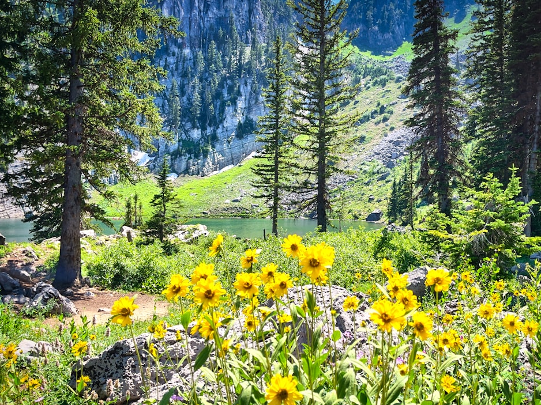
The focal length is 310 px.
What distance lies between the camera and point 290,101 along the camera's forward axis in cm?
1912

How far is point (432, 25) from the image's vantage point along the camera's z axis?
16156 mm

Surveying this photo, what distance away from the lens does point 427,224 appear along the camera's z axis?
1281cm

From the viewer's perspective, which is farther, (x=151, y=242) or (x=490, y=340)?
(x=151, y=242)

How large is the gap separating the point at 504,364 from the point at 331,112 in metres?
17.4

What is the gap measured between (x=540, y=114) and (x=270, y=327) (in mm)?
20458

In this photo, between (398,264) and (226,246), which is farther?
(226,246)

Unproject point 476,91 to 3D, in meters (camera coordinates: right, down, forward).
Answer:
(16.99, -9.20, 25.16)

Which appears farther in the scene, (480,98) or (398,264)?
(480,98)

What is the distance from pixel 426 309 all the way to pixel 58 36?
1263 centimetres

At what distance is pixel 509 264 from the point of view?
27.7 feet

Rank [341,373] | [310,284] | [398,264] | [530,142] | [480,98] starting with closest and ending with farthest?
1. [341,373]
2. [310,284]
3. [398,264]
4. [530,142]
5. [480,98]

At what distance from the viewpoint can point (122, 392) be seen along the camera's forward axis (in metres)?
3.09

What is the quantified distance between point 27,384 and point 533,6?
80.1 feet

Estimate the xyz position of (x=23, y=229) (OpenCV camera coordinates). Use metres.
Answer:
(-47.86, 5.12, 61.15)

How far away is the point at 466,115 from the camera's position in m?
18.2

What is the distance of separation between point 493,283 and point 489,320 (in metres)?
2.99

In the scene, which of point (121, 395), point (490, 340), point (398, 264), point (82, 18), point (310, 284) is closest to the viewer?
point (490, 340)

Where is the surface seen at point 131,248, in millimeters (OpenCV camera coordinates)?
(-6189, 2056, 13996)

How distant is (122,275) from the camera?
37.9 feet

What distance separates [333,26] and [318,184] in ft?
30.2

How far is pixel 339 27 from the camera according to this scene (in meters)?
19.1

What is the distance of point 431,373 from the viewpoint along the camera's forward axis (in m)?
2.27
